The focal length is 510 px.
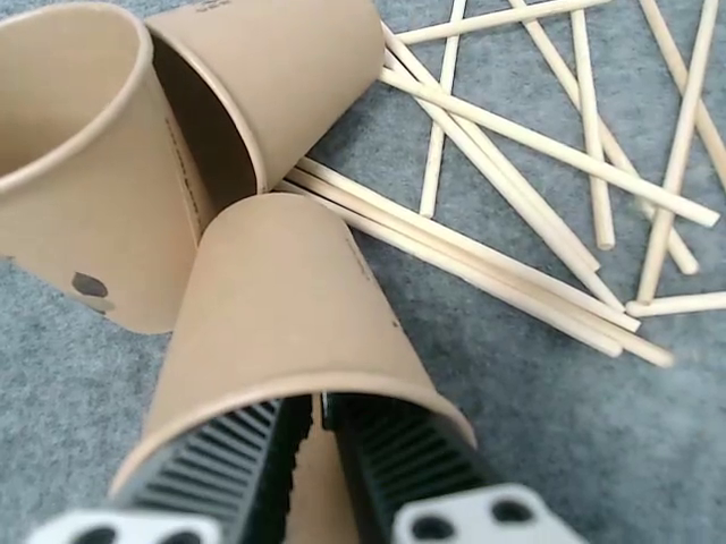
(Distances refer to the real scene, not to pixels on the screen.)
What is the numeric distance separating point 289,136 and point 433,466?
12.2 centimetres

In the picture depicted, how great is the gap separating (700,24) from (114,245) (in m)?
0.254

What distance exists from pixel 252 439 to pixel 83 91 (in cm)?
12.1

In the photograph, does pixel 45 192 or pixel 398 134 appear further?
pixel 398 134

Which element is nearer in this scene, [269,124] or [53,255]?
[53,255]

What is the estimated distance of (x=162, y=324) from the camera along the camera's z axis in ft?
0.574

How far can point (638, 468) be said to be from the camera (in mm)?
150

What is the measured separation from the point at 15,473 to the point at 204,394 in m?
0.131

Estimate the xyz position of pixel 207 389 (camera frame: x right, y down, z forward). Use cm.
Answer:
(-2.6, 1.9, 8.6)

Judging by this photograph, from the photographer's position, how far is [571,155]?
0.196 metres

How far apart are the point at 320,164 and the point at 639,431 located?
0.148m

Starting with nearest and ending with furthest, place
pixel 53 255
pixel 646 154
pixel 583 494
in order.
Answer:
pixel 53 255, pixel 583 494, pixel 646 154

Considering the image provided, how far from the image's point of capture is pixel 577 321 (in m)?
0.168

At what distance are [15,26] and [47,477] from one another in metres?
0.136

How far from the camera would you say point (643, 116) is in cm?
20.7

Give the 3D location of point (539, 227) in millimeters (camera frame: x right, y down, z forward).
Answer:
(64, -17, 184)

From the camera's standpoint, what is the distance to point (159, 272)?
0.151 meters

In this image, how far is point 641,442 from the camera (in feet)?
0.502

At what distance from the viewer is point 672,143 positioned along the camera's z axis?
0.657 ft

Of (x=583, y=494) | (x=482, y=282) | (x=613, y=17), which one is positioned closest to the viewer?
(x=583, y=494)

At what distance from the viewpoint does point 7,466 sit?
0.170m

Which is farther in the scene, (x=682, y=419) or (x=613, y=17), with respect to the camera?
(x=613, y=17)

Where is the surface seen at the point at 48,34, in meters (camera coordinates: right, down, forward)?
(-0.085, -0.066, 0.139)
